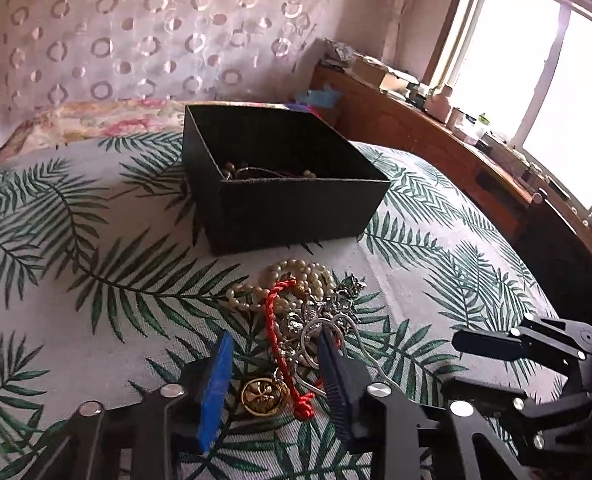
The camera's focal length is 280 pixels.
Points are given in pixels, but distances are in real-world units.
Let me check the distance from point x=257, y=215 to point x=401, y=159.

~13.8 in

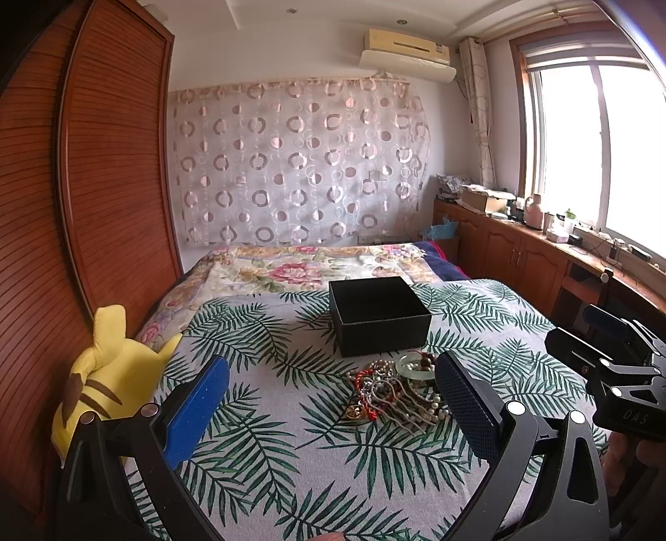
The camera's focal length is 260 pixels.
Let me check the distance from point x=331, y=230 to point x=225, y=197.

~38.8 in

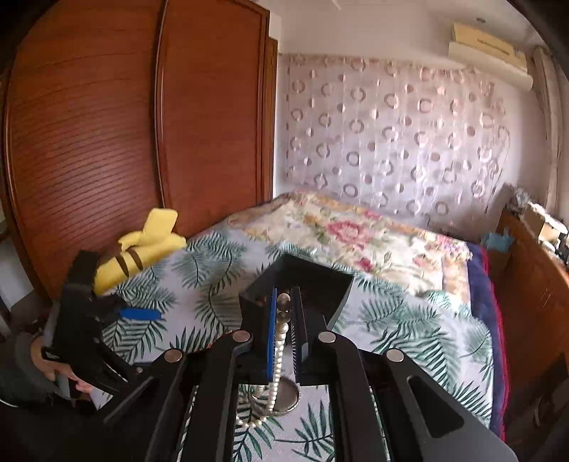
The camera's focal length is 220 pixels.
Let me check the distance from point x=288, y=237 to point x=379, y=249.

~18.1 in

